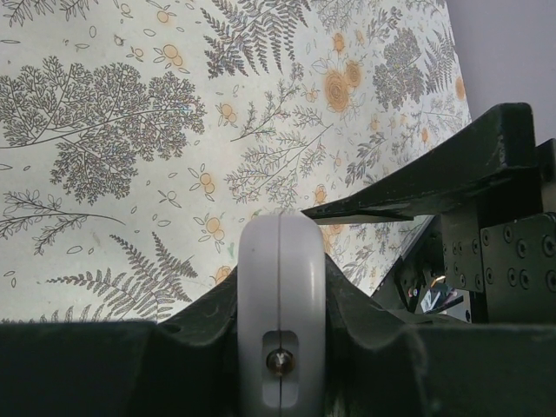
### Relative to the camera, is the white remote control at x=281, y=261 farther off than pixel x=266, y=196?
No

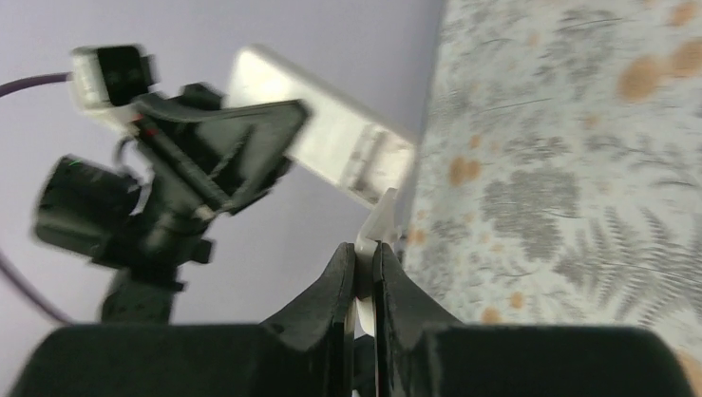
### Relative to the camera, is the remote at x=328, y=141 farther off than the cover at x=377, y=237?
Yes

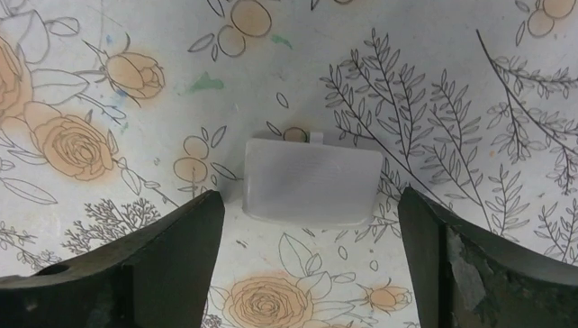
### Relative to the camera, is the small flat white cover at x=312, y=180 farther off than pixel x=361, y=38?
Yes

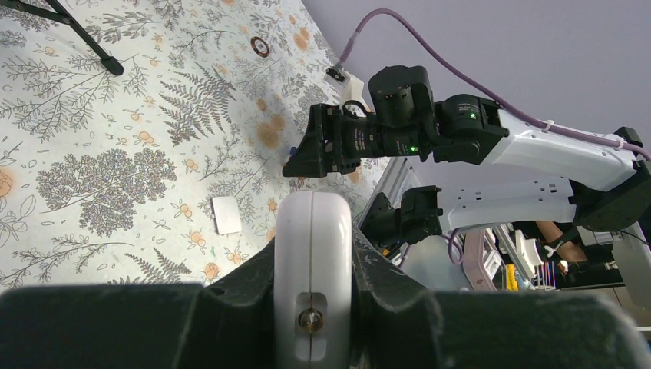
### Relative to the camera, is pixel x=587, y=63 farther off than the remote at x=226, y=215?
Yes

